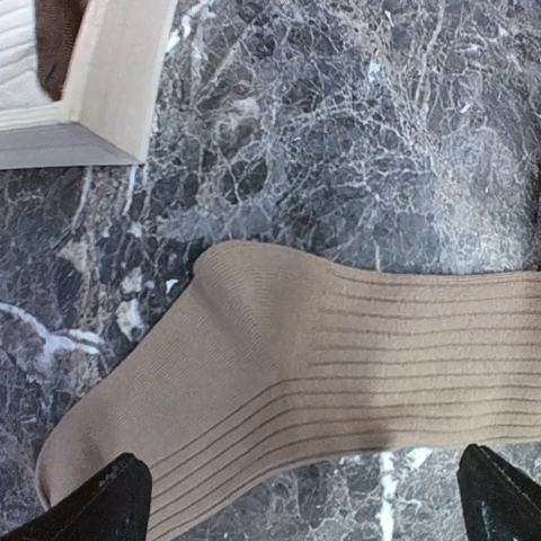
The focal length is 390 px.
Question: How far must the fingertips go to be at the tan ribbed fabric sock located at (290,360)? Use cm. A rough figure will do.
Answer: 5 cm.

